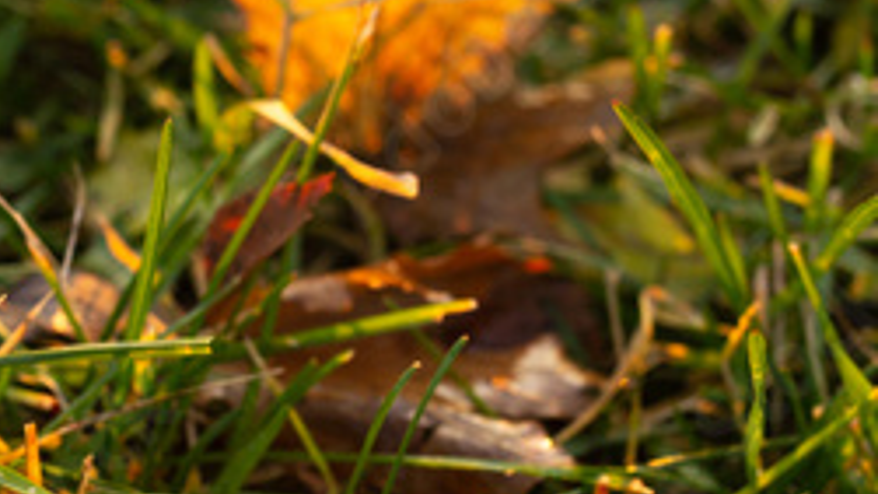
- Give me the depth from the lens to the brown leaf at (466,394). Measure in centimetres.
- Roughly 46.6 centimetres.
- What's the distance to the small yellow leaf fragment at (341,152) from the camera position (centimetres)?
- Somewhere near 47.1 centimetres.
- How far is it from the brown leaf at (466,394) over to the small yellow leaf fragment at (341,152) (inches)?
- Straight line: 2.1 inches.
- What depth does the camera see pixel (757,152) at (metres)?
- Roughly 0.544 metres.
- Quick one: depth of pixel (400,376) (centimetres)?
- It's about 46.2 centimetres away.
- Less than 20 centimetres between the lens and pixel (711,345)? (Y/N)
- N
